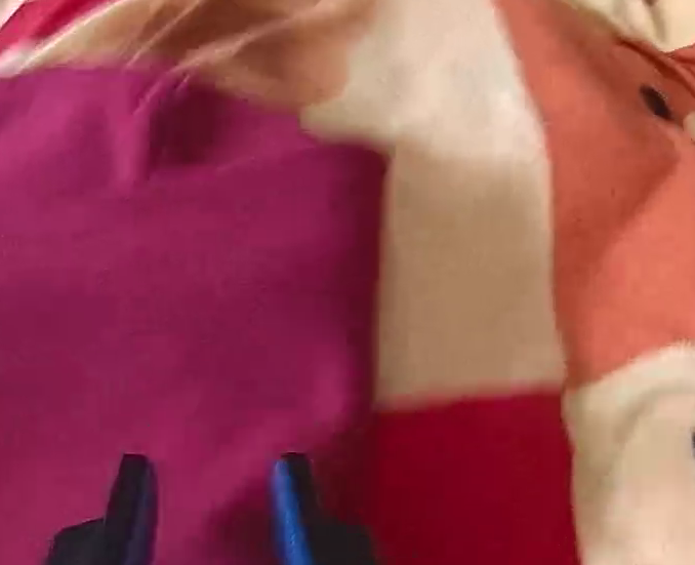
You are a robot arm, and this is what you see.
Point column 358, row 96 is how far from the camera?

22.8 cm.

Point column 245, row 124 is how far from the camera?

19.5 cm.

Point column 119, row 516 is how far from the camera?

8.9 cm.

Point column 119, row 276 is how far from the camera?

16.6 cm.

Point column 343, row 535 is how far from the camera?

9.2 cm.

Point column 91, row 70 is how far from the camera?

20.5 cm.

